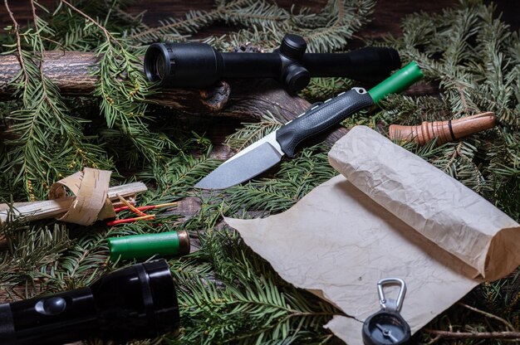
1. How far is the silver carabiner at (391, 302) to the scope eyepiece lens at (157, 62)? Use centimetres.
36.3 centimetres
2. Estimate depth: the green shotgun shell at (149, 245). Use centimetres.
95.0 centimetres
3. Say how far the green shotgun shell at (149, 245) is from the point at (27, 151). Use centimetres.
16.0 centimetres
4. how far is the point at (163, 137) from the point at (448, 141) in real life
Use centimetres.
28.9 centimetres
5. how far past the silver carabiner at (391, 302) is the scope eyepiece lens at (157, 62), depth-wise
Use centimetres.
19.2 centimetres
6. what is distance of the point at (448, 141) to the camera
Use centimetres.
107.2 centimetres
